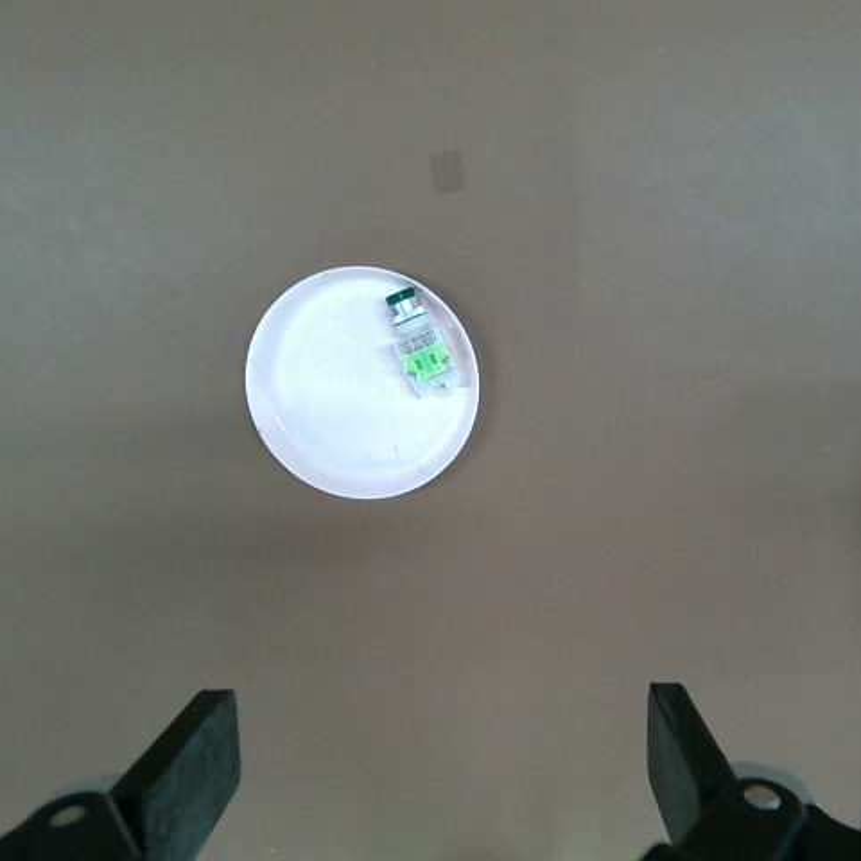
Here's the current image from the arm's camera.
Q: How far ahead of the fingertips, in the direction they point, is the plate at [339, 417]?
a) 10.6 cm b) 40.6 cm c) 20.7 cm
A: b) 40.6 cm
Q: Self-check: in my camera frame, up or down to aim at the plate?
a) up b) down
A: a) up
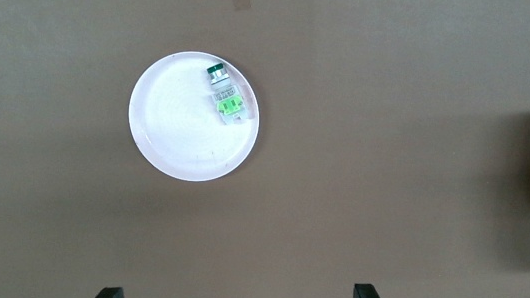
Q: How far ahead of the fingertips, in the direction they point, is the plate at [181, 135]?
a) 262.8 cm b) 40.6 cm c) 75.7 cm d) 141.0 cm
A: b) 40.6 cm
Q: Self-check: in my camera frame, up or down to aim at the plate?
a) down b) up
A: b) up
